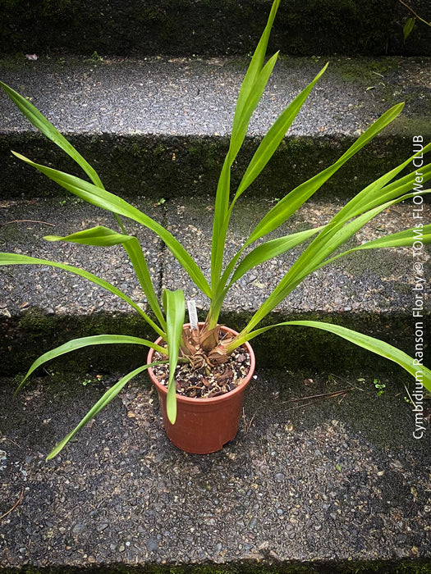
the terracotta plastic pot width (real):
0.18 metres.
the pot rim width across:
0.16 metres.
estimated depth of the terracotta plastic pot:
1.23 metres.
